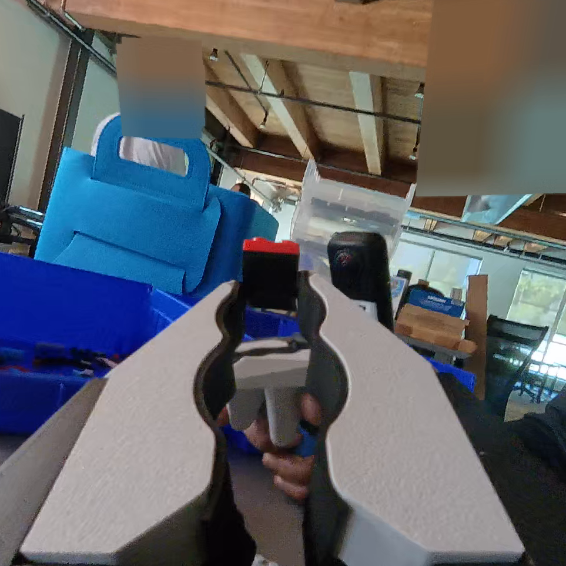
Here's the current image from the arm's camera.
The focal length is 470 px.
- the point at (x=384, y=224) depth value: 1.910 meters
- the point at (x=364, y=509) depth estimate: 0.066 meters
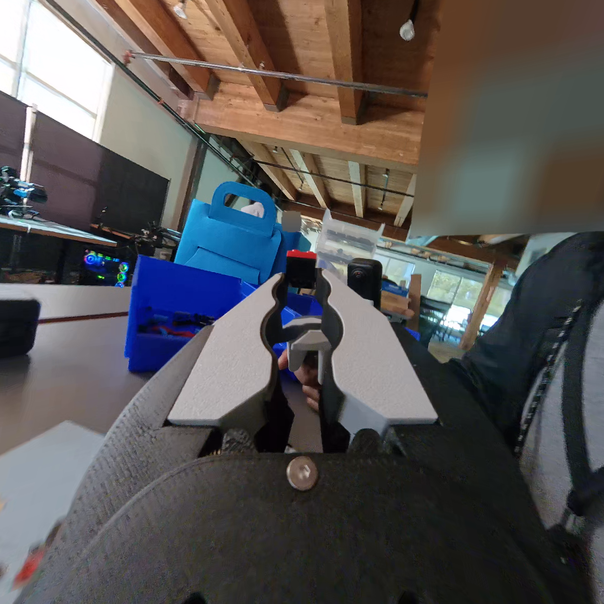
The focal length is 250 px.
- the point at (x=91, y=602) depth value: 0.037 meters
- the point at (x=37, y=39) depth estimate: 2.673 meters
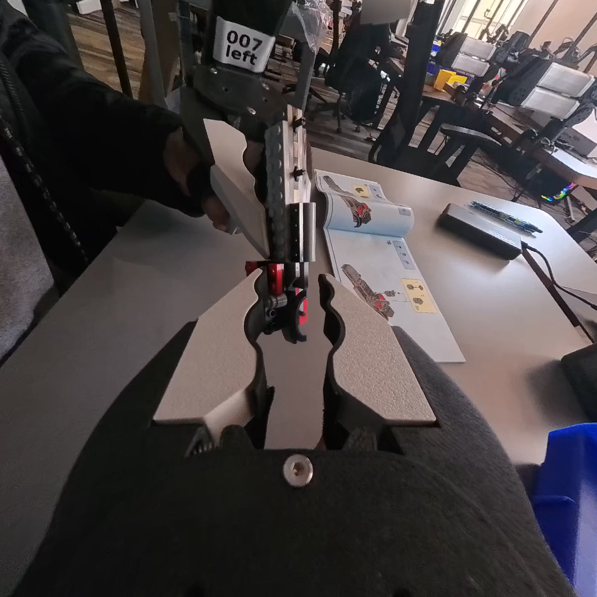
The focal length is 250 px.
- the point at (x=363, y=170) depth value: 0.499 meters
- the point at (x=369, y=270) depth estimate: 0.316 meters
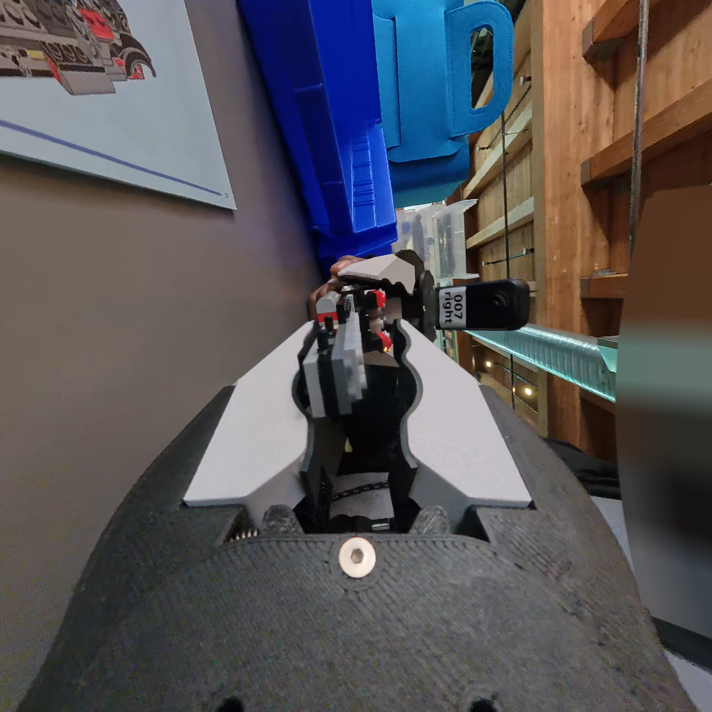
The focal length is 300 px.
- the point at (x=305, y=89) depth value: 0.236 meters
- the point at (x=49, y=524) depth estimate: 0.068 meters
